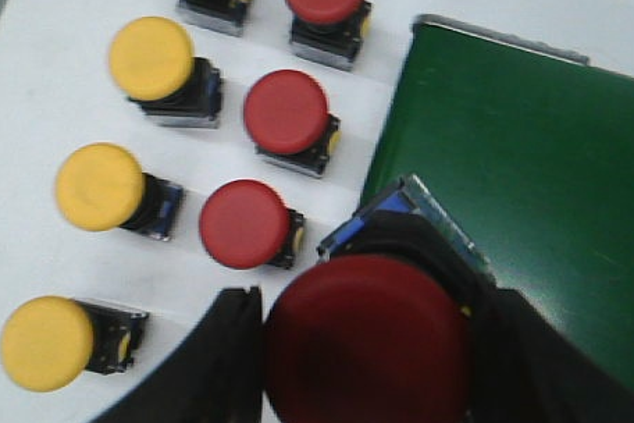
> Sliding the red button seen at x=366, y=337 straight sideways in the image until it meets the yellow button seen at x=47, y=337, which direction would it travel: right or left? Format: JSON
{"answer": "left"}
> If you cut the photo vertically between the red button seen at x=366, y=337 and the yellow button seen at x=47, y=337, would the yellow button seen at x=47, y=337 be on the right-hand piece? Format: JSON
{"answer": "no"}
> Assuming they are the same real size, which would fill more of this camera's frame, the yellow button seen at x=47, y=337 or the red button seen at x=366, y=337? Format: JSON
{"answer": "the red button"}
